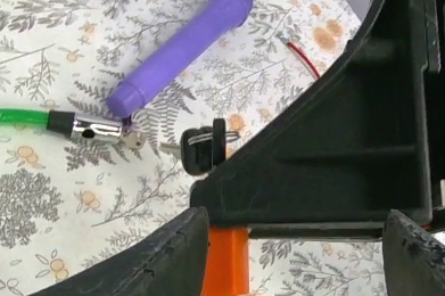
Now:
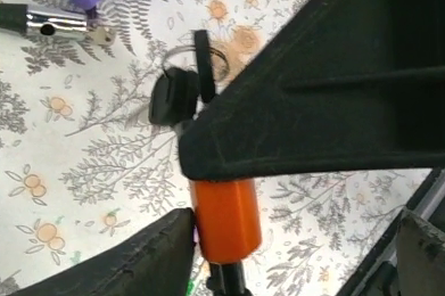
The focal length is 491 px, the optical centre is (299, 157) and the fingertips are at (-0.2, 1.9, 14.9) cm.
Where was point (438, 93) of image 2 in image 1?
[399, 170]
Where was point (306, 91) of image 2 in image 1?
[296, 163]
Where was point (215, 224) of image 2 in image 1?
[213, 265]
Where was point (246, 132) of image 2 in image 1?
[244, 189]
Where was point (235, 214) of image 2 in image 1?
[229, 259]
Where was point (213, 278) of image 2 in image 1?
out of view
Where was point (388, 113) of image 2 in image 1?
[360, 183]
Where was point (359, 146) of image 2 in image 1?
[334, 206]
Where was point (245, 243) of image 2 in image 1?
[234, 287]
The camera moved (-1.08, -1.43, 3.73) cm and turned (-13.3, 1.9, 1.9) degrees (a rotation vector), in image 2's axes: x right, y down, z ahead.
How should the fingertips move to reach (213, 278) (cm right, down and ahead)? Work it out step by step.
In image 1: out of view, so can't triangulate
Estimated depth ~ 14.7 cm
Right of the camera = (x - centre x) * depth / focal length = (213 - 299) * 14.7 / 491 = -2.6 cm
Down from the camera = (y - centre y) * depth / focal length = (278 - 157) * 14.7 / 491 = 3.6 cm
From the fingertips = (right, down, depth) - fingertips = (-2.6, 3.6, 14.7) - (-0.2, 1.9, 14.9) = (-2.4, 1.7, -0.2) cm
Between the fingers? maybe
